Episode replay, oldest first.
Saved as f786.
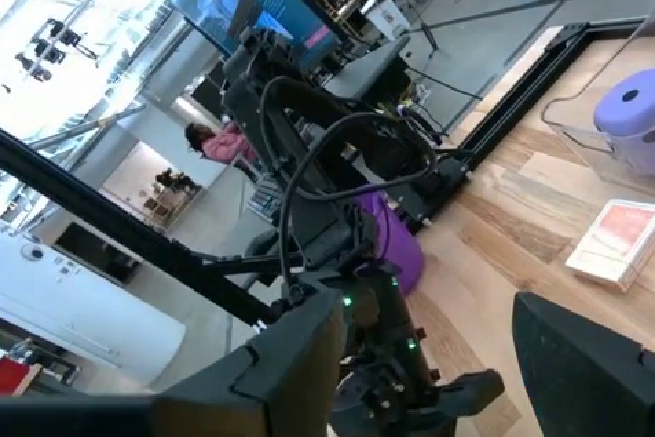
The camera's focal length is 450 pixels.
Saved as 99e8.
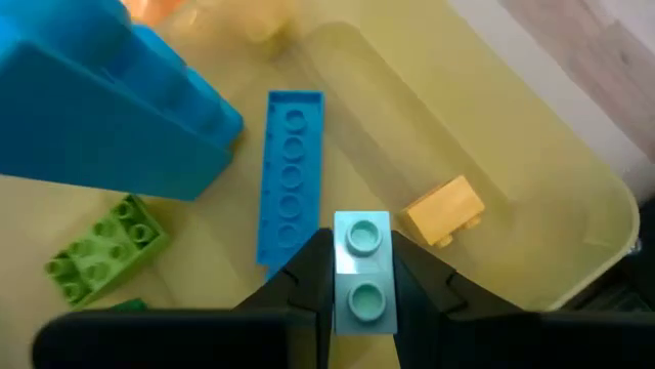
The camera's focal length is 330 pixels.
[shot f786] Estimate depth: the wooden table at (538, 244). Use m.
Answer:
The range from the camera to the wooden table at (538, 244) is 0.548 m.
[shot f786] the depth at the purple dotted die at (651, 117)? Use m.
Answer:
The camera is separated from the purple dotted die at (651, 117) by 0.431 m.
